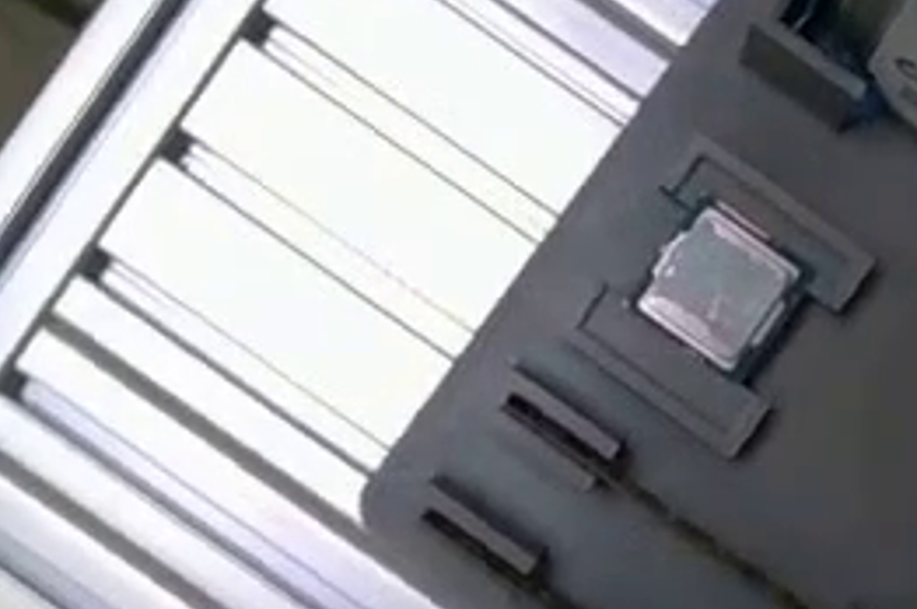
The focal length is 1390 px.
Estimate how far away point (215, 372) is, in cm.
37.6
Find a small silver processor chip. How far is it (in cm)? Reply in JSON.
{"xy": [719, 285], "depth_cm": 35.6}
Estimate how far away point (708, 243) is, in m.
0.36
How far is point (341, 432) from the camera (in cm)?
37.7
